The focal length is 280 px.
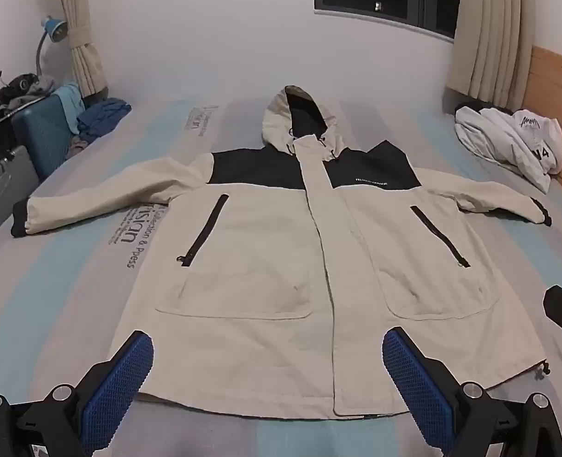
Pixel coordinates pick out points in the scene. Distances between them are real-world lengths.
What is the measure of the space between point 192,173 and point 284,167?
0.676 feet

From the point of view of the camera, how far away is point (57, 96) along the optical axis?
0.75 m

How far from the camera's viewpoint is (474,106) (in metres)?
0.98

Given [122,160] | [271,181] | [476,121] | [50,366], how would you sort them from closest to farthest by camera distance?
[50,366] → [271,181] → [122,160] → [476,121]

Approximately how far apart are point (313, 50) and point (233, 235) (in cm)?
95.6

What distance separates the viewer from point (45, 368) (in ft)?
0.73

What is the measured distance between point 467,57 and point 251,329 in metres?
1.35

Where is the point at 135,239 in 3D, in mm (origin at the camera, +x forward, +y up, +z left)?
(435, -14, 243)

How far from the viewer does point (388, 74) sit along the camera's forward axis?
1.05 metres

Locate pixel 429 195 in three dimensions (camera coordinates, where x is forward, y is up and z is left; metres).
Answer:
(0.548, 0.077, -0.318)

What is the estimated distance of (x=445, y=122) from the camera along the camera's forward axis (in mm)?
1011

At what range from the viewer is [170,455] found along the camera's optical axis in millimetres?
184

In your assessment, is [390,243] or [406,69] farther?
[406,69]

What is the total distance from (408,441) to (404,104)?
4.251 feet

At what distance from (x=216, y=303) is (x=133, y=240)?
215 millimetres

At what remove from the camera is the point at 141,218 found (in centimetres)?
48.6

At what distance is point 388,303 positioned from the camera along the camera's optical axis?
332mm

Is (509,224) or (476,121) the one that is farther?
(476,121)

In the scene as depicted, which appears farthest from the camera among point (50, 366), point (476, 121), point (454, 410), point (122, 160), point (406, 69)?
point (406, 69)

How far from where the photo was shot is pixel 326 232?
446 millimetres

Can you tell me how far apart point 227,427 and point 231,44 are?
1.22m

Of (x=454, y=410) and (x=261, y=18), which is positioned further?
(x=261, y=18)

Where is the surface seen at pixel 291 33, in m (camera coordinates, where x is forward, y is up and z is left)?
(0.955, 0.794, -0.053)
